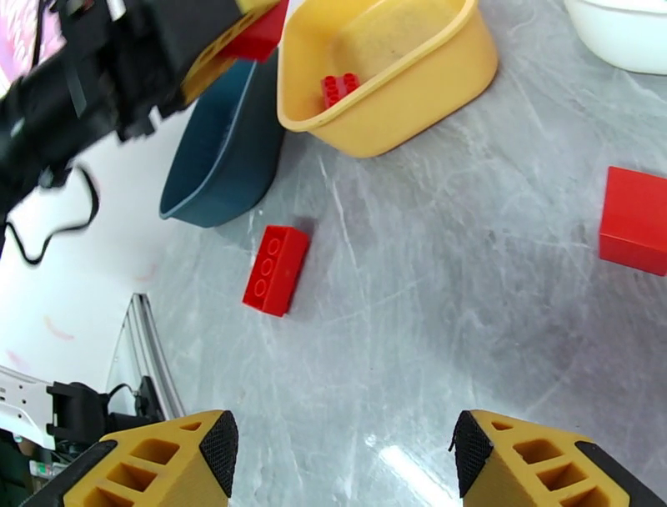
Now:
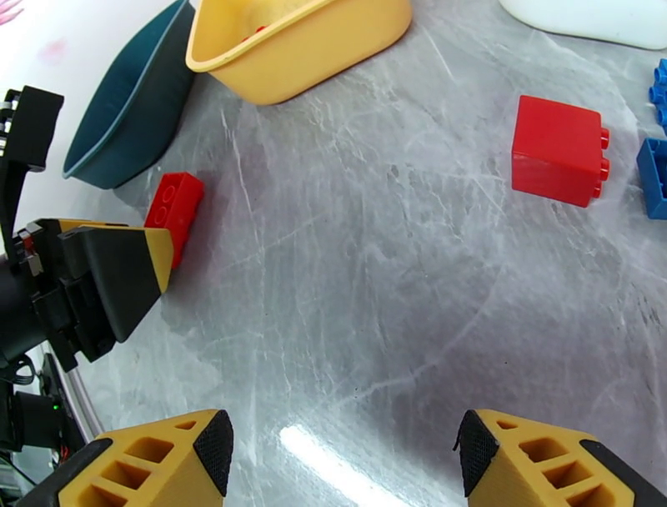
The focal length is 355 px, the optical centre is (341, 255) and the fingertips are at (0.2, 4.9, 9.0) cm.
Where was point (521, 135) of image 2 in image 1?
[609, 212]
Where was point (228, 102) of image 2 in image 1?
[326, 149]
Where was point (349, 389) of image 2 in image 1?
[441, 441]
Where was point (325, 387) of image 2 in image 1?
[420, 437]
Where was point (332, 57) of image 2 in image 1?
[425, 112]
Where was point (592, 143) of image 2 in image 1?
out of view
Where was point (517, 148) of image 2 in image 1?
[605, 226]
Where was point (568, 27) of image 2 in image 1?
[648, 65]
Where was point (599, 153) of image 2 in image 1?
out of view
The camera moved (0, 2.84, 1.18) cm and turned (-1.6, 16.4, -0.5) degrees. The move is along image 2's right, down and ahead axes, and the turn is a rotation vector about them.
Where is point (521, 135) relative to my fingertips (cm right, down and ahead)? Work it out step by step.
In image 1: (609, 212)
Lens distortion: too large to triangulate
Depth by eye ≈ 11.9 cm
Right of the camera ≈ 7.1 cm
Down from the camera ≈ -4.7 cm
From the fingertips = (right, down, depth) − fingertips = (7.1, -4.7, 11.9) − (0.2, 4.9, 9.0) = (6.9, -9.6, 2.9) cm
Between the fingers? no
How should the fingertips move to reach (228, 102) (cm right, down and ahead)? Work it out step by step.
In image 1: (326, 149)
Lens distortion: too large to triangulate
Depth by eye ≈ 26.3 cm
Right of the camera ≈ -9.5 cm
Down from the camera ≈ -12.8 cm
From the fingertips = (right, down, depth) − fingertips = (-9.5, -12.8, 26.3) − (0.2, 4.9, 9.0) = (-9.7, -17.7, 17.3) cm
Between the fingers? no
